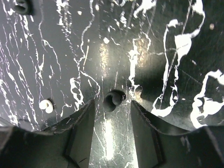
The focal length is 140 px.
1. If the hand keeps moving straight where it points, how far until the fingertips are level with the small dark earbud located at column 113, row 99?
about 1.3 centimetres
